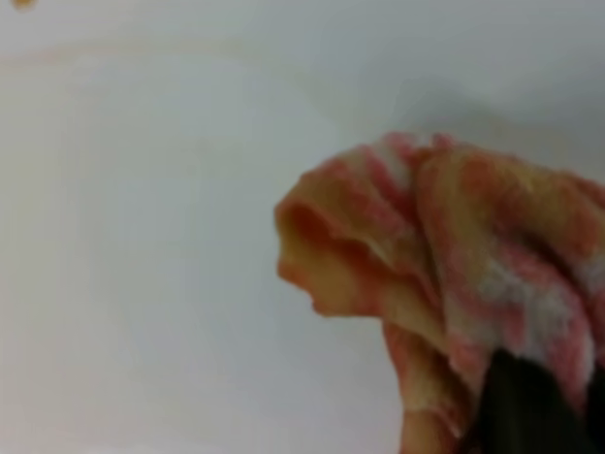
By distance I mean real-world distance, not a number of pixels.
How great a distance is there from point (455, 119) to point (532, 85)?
1.9cm

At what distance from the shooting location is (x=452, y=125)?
0.141 metres

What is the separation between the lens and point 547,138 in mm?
140

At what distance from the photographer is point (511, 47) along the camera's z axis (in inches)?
5.49

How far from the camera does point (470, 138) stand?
0.462ft

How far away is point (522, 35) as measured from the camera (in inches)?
5.48

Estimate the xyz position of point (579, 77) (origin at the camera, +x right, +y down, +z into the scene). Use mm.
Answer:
(63, -34, 138)

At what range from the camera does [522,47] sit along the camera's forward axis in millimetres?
139

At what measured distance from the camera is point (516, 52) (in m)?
0.139

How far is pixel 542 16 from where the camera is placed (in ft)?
0.454

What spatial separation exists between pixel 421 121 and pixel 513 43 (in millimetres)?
27

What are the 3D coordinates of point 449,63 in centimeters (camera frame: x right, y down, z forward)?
(3.4, -3.8, 14.1)

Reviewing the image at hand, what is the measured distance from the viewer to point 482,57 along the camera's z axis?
140 mm

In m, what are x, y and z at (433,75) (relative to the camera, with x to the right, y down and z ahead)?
(0.031, -0.036, 0.142)
